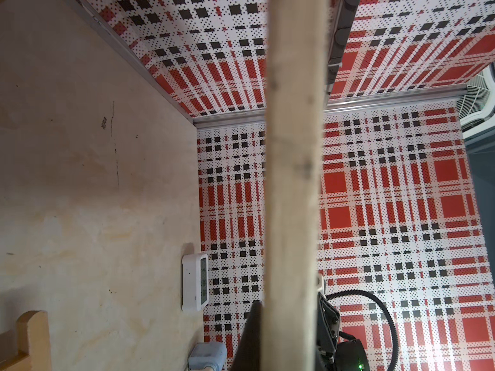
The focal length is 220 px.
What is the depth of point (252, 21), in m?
0.450
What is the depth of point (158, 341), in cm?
46.5
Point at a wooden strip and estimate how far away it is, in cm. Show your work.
Pixel: (287, 193)
Endpoints: (265, 192), (318, 193)
Span in pixels = √((318 - 265)² + (193 - 192)²) = 53 px
Physical span ≈ 1.2 cm
Depth = focal length · physical span / span in pixels = 220 · 1.2 / 53 = 5.0 cm
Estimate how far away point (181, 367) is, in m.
0.541
